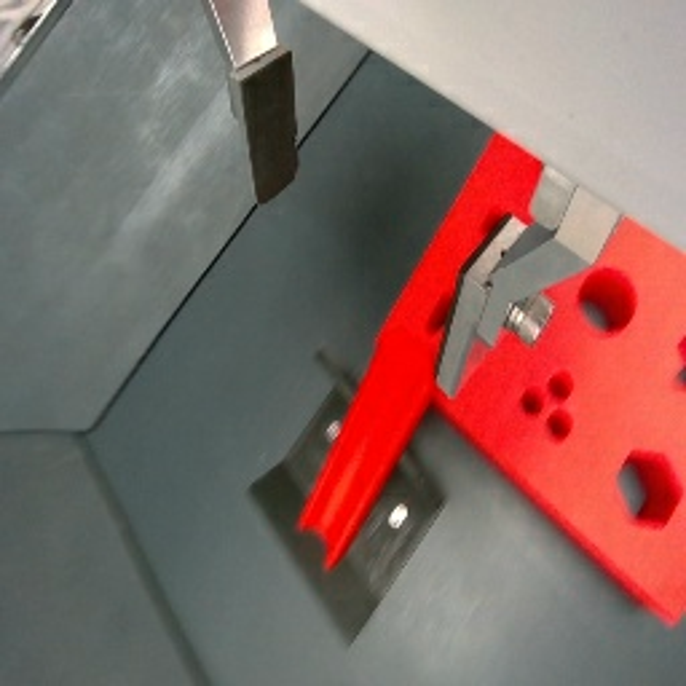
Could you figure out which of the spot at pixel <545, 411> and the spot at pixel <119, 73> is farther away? The spot at pixel <119, 73>
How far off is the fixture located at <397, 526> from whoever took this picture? 336 millimetres
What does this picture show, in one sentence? A wrist or gripper camera looks down into a grey bin-like space where a bright red part with holes and a grooved arm lies near the gripper's metal fingers.
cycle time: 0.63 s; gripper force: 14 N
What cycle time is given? The cycle time given is 0.63 s.
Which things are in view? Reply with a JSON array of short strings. ["red part with holes and a grooved arm", "metal gripper fingers", "dark plate with two bright screw-like spots", "grey floor and walls"]
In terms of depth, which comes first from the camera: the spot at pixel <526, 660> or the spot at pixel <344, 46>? The spot at pixel <526, 660>
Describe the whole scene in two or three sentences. The view is tilted, looking into a grey enclosure with smooth, scuffed surfaces. A bright red piece with round and hexagonal holes lies at the right, and its grooved arm reaches over a dark plate on the floor. Two metal gripper fingers come in from the top, and a pale grey surface covers the upper right corner.
